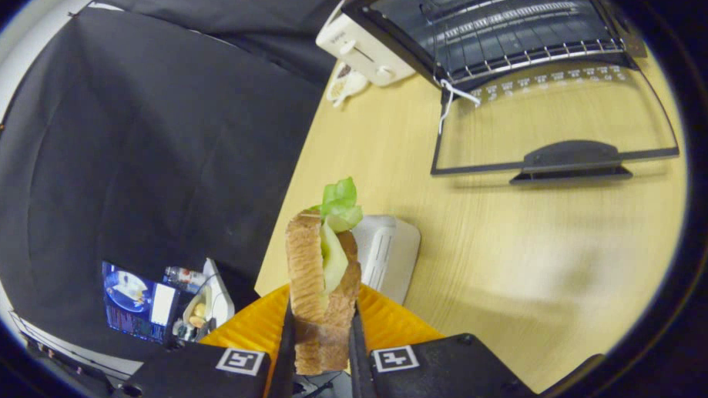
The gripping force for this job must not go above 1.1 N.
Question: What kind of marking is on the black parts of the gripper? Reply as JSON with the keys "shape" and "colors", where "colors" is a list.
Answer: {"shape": "square", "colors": ["black", "white"]}

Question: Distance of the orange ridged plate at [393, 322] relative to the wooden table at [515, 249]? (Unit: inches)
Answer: About 6.0 in.

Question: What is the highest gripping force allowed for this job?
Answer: 1.1 N

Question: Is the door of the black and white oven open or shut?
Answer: The oven door is open.

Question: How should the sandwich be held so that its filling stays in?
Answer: Gently, keeping both bread slices together.

